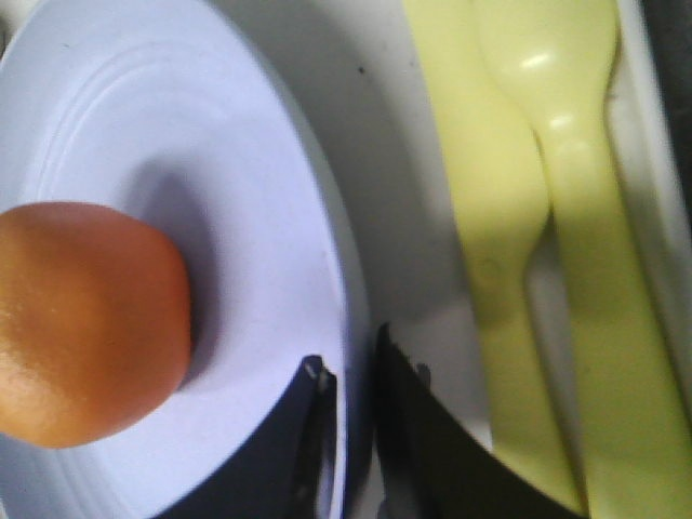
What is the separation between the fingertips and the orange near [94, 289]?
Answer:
approx 6.8 centimetres
